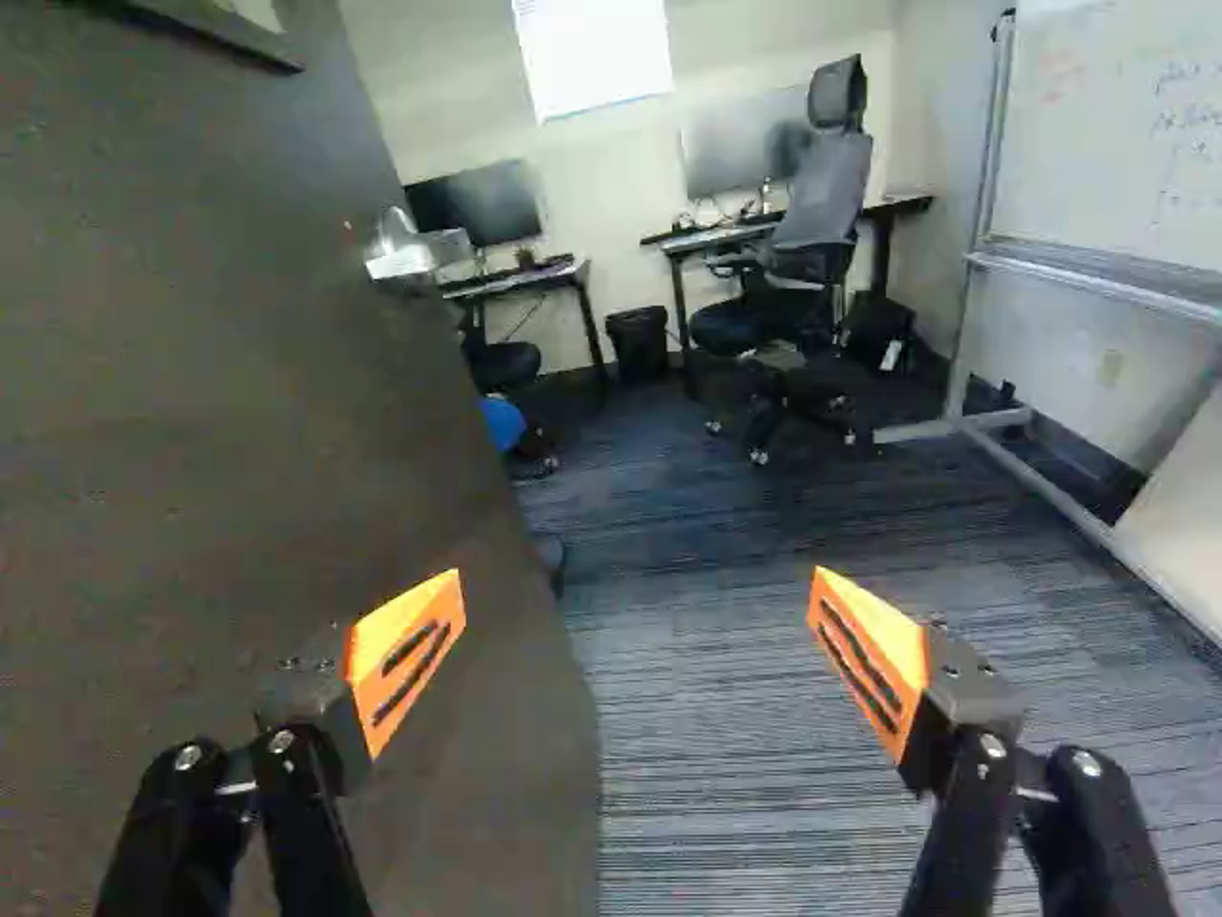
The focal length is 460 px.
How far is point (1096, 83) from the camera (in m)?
0.893
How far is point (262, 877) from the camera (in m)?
0.199
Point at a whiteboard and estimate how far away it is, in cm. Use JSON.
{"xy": [1110, 167], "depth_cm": 90.6}
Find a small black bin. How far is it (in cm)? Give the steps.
Pixel: (638, 329)
Edges: (616, 350), (664, 340)
Size in pixels = √((664 − 616)² + (350 − 340)²) = 49 px
True size ≈ 30.0 cm
Distance from the camera = focal length × true size ÷ size in pixels = 460 × 30.0 ÷ 49 = 281.6 cm
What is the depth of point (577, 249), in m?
2.680
